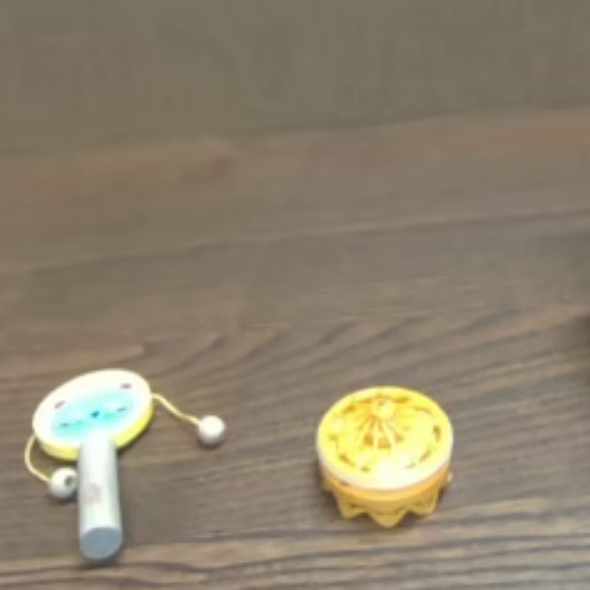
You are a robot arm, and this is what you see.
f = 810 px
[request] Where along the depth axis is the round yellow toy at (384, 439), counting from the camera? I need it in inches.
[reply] 12.0 in.
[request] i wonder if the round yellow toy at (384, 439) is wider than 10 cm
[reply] No.
